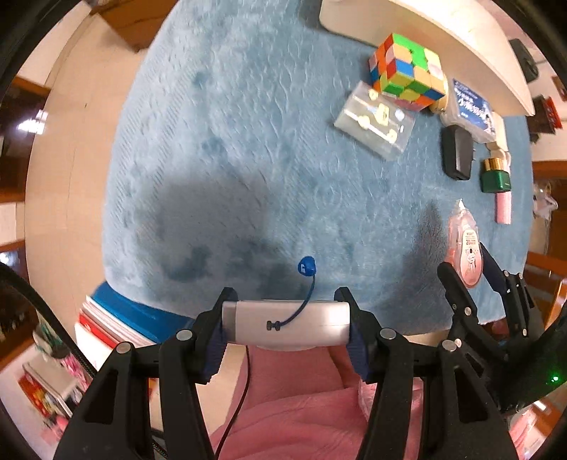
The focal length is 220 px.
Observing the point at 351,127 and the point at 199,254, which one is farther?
the point at 199,254

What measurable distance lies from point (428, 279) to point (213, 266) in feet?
0.732

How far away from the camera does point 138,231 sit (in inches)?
7.38

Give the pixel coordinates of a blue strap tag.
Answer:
(307,265)

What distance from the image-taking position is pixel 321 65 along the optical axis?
5.85 inches

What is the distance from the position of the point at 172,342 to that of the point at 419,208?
212 mm

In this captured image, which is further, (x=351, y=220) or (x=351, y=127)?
(x=351, y=220)

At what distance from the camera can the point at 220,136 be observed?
167mm

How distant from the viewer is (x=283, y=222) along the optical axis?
0.178 meters

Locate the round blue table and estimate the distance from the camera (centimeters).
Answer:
(230, 159), 16.9 centimeters

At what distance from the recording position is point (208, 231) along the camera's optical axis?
0.603 feet

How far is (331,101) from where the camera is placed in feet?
0.512

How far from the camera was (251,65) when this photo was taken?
14.9cm

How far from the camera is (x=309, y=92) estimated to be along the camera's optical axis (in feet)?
0.501

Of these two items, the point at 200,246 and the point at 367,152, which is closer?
the point at 367,152

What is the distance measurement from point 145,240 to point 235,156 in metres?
0.124

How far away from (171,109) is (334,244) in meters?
0.201

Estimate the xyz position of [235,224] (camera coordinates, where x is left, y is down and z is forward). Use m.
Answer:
(0.041, -0.010, 0.181)

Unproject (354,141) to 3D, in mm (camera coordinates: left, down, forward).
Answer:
(-58, -78, 159)
